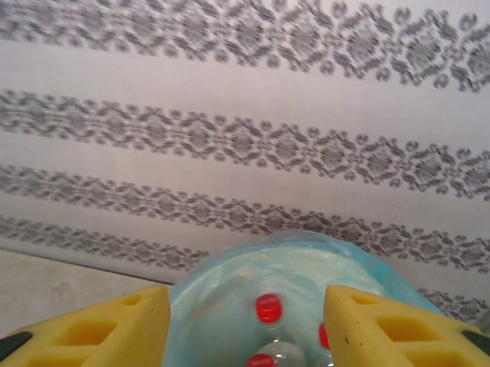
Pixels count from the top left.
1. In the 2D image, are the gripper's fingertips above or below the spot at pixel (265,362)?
above
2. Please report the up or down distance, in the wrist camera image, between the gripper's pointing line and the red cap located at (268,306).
0.188 m down
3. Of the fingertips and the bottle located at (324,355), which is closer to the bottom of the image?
the bottle located at (324,355)
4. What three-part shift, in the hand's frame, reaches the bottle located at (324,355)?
0.092 m right, 0.255 m down, 0.157 m forward
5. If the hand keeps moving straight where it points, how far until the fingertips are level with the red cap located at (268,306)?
approximately 0.170 m
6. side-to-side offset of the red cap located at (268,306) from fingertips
0.025 m right
